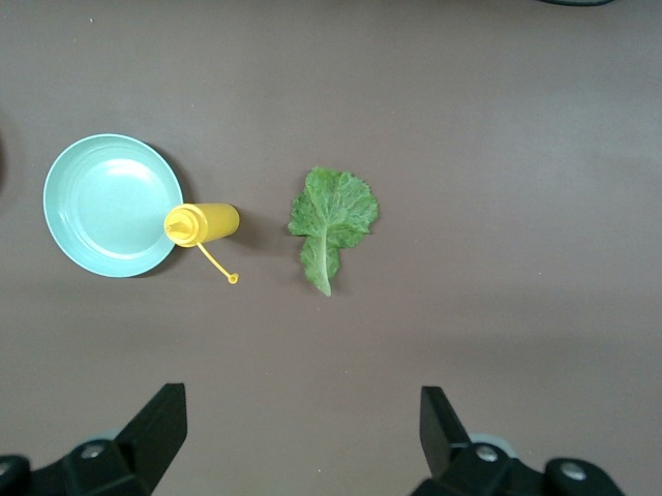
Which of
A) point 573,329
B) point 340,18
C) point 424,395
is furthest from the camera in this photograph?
point 573,329

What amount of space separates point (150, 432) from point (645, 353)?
69.8 cm

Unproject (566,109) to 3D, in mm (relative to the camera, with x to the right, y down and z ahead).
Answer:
(316, -192, 540)

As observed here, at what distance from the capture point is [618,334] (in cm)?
58.0

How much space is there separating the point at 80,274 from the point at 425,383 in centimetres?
54.2

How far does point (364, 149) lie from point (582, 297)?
0.380m

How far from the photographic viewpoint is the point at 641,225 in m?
0.557

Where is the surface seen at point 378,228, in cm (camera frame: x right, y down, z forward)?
(6.3, -3.0, 57.0)

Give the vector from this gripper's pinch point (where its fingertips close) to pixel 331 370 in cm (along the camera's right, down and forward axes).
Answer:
(0.7, 12.1, 43.7)

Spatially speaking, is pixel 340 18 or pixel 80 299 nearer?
pixel 340 18

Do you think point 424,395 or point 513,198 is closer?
point 424,395

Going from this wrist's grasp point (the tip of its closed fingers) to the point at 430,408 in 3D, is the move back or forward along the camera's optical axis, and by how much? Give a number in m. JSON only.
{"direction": "back", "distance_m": 0.033}

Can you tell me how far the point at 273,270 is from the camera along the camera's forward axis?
0.582 metres

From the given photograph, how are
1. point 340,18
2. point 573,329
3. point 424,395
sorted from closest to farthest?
point 424,395
point 340,18
point 573,329

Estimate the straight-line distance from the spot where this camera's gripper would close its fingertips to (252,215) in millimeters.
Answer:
436

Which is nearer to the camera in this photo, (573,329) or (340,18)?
(340,18)

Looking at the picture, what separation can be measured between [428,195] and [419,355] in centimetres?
23.6

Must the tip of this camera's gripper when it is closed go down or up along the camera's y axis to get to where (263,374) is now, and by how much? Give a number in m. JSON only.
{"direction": "down", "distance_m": 0.129}

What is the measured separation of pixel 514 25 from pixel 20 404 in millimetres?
918

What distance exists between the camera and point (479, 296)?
0.578 m

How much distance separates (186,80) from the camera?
1.804 feet

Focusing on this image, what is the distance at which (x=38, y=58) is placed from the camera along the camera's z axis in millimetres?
552

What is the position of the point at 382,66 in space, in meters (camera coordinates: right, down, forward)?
(0.066, -0.248, 0.540)

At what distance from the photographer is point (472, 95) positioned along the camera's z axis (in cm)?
54.1

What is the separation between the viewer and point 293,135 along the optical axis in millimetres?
556

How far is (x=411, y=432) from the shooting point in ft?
2.002

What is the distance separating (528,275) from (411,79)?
0.322 meters
